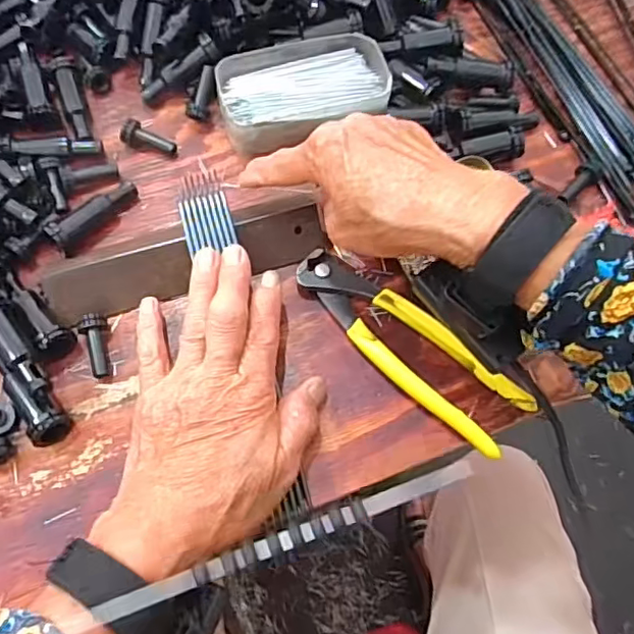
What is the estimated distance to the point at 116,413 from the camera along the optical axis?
14.09 inches

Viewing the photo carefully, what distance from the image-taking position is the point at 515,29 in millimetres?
479

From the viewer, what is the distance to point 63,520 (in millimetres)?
331

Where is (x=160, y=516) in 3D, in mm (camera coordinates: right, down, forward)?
(-78, 99, 297)

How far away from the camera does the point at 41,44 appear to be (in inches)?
17.18

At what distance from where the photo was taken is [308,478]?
34.7 centimetres

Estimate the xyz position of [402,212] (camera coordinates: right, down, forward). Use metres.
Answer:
(0.042, -0.052, 0.295)

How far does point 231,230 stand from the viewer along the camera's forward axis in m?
0.377

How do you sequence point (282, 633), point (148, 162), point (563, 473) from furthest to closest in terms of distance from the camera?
1. point (563, 473)
2. point (282, 633)
3. point (148, 162)

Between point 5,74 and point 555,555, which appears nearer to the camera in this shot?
point 5,74

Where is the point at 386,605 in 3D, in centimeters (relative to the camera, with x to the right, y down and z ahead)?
(11.5, 47.4, 97.7)

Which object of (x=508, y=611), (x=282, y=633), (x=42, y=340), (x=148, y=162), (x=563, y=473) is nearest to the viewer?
(x=42, y=340)

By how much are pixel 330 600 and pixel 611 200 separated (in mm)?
801

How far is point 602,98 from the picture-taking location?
462 mm

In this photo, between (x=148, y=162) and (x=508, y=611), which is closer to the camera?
(x=148, y=162)

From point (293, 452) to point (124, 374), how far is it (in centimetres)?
12.1

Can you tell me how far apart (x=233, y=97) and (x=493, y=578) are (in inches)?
17.33

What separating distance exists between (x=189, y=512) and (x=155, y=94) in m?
0.305

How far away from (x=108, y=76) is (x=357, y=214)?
252mm

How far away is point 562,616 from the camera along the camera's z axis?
0.483 metres

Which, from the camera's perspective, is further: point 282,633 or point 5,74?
point 282,633

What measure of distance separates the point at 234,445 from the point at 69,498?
10.6cm

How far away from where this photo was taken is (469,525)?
1.763 ft
